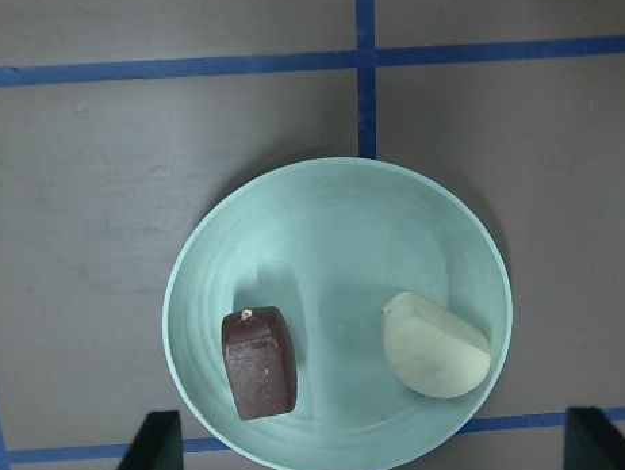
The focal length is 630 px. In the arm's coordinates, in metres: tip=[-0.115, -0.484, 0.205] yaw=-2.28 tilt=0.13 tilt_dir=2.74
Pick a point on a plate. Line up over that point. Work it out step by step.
Plate: at (321, 239)
Where the gripper would land: (329, 217)
Error right in the picture ≈ -0.005 m
Error up in the picture ≈ -0.012 m
Picture right, in the arm's axes = (cos(yaw), sin(yaw)) = (cos(-2.28), sin(-2.28)) = (-0.651, -0.759)
Picture up, in the arm's axes = (-sin(yaw), cos(yaw)) = (0.759, -0.651)
Move = error right * picture right + error up * picture up = -0.005 * (-0.651, -0.759) + (-0.012) * (0.759, -0.651) = (-0.006, 0.012) m
Goal = tip + move = (-0.115, -0.484) + (-0.006, 0.012) = (-0.121, -0.472) m
Length of the move = sqrt((-0.006)^2 + 0.012^2) = 0.013 m
Lined up before the move (within 0.02 m)? 0.013 < 0.02, so yes
